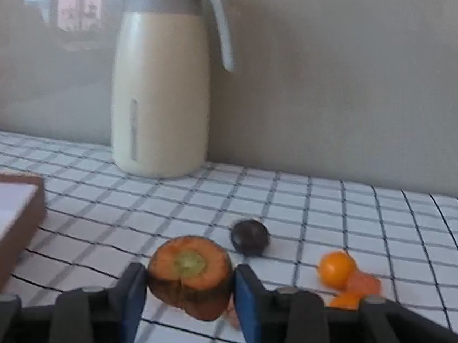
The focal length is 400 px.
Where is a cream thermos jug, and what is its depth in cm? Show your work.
Position in the image: (159, 111)
Edges: (114, 69), (209, 77)
Size in the image = √((209 − 114)² + (77 − 69)²) = 95 px
Physical size ≈ 12.5 cm
Depth = focal length × physical size / size in the image = 400 × 12.5 / 95 = 52.6 cm
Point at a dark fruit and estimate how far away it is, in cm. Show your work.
Position in the image: (249, 235)
Edges: (230, 237), (269, 237)
Size in the image = 269 − 230 = 39 px
Physical size ≈ 3.6 cm
Depth = focal length × physical size / size in the image = 400 × 3.6 / 39 = 36.9 cm
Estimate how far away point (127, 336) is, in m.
0.10
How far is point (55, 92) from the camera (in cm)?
67.2
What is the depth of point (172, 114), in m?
0.50
